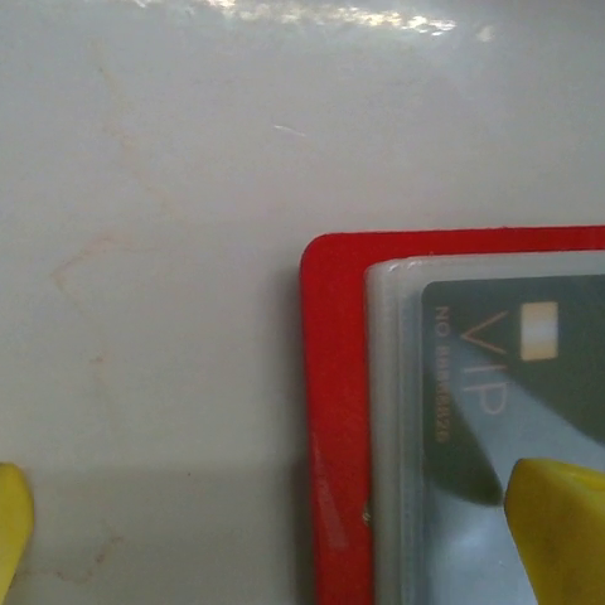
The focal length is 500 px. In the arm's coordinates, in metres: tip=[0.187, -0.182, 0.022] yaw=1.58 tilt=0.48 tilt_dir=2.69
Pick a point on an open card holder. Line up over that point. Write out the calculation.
Open card holder: pixel (338, 416)
Where the gripper would land: (255, 471)
Error right in the image ~ 0.013 m
Error up in the image ~ 0.013 m
Image right, in the arm's axes = (cos(yaw), sin(yaw)) = (cos(1.58), sin(1.58)) = (-0.009, 1.000)
Image up, in the arm's axes = (-sin(yaw), cos(yaw)) = (-1.000, -0.009)
Move = error right * image right + error up * image up = 0.013 * (-0.009, 1.000) + 0.013 * (-1.000, -0.009) = (-0.013, 0.013) m
Target = tip + move = (0.187, -0.182) + (-0.013, 0.013) = (0.174, -0.169) m
Length of the move = sqrt((-0.013)**2 + 0.013**2) = 0.018 m
Already lined up (within 0.02 m)? 0.018 < 0.02, so yes
